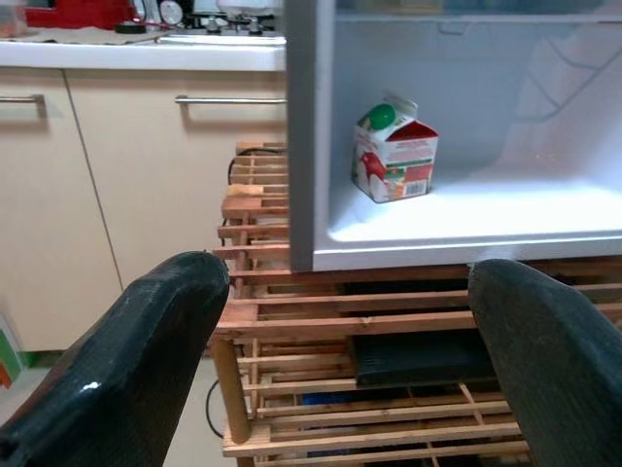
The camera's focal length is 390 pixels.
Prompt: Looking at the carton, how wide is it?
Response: 89 mm

